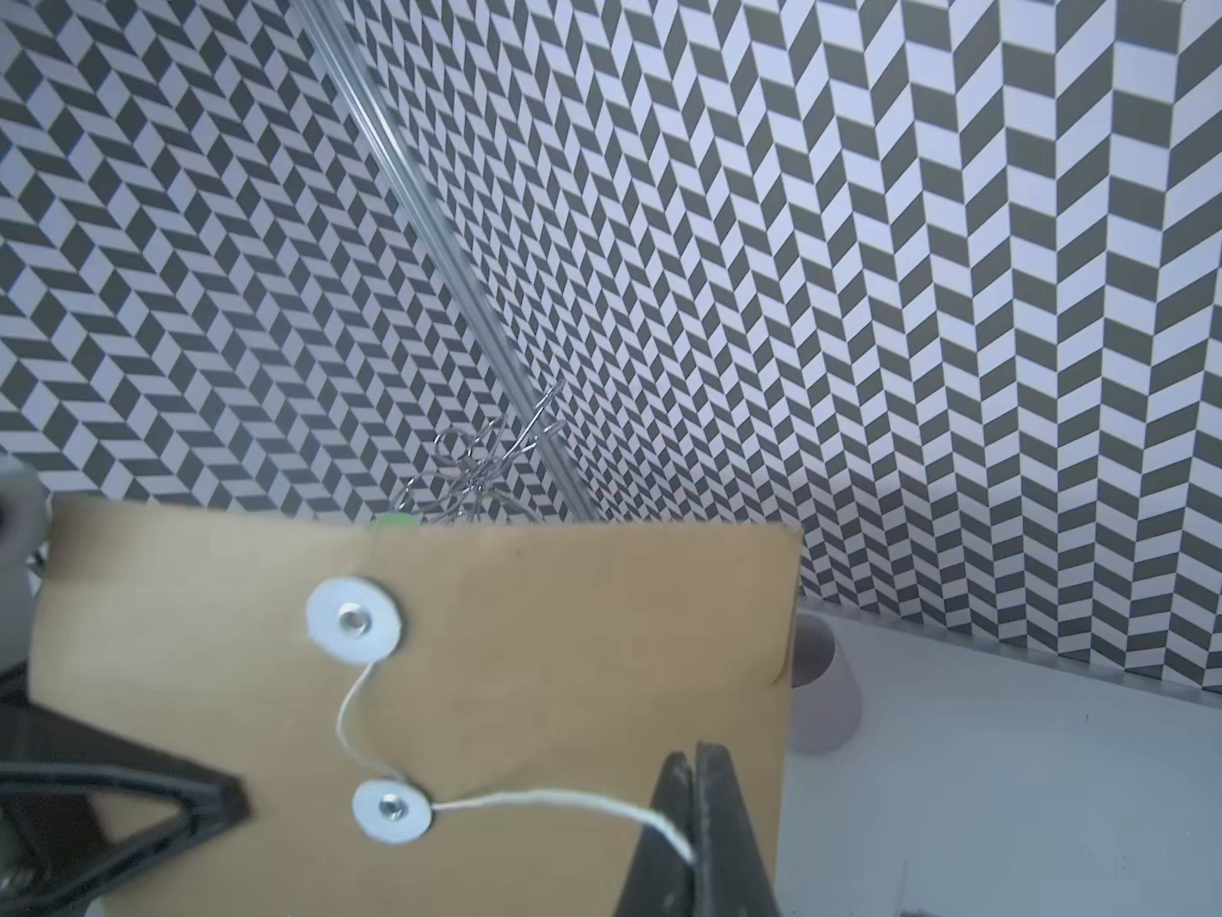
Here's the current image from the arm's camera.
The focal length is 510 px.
Operator: i wonder if the white disc at <353, 616> is wider than 50 millimeters
Reply YES or NO.
Robot: NO.
Operator: How far off is the white disc at <353, 616> from whoever took this picture in millimeters? A rough figure will do.
Robot: 144 millimeters from the camera.
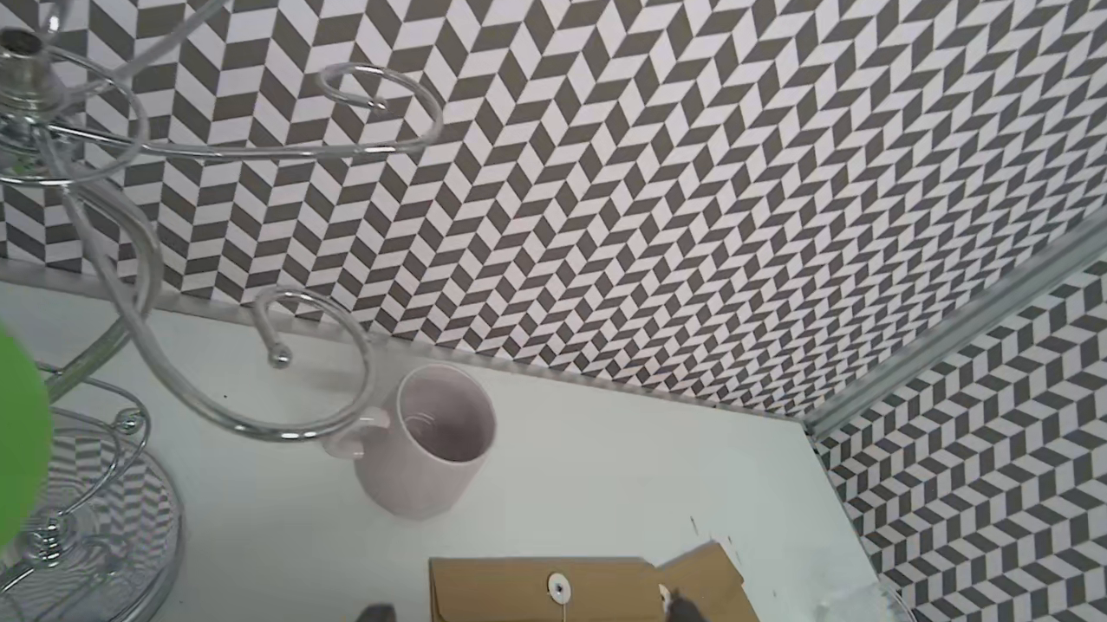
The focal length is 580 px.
Operator: i wonder if the pale pink ceramic mug is wider than 200 millimeters
Reply YES or NO.
Robot: NO.
Operator: How far off is the pale pink ceramic mug from whoever took this picture in millimeters? A rough figure will do.
Robot: 455 millimeters from the camera.
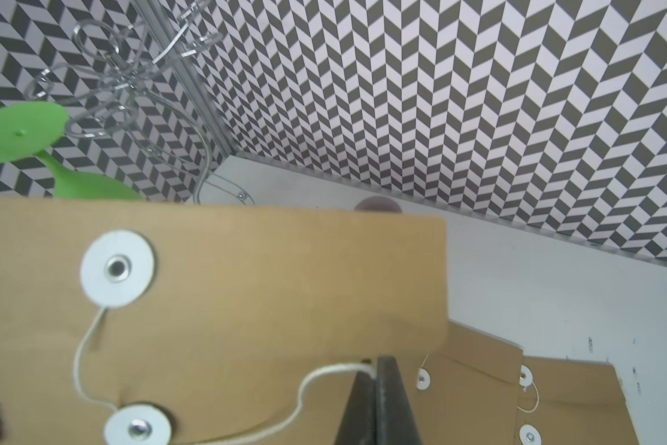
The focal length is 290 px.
Operator: How far off is the white disc at <119, 260> from whoever took this picture in millimeters? A rough figure will do.
Robot: 86 millimeters from the camera.
